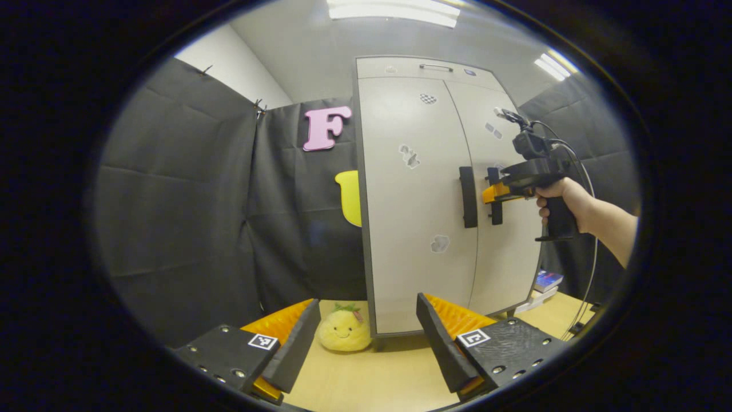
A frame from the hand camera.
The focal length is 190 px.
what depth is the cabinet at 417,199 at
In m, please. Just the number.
0.397
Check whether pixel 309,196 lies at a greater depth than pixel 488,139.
Yep
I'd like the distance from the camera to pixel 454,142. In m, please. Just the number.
0.386
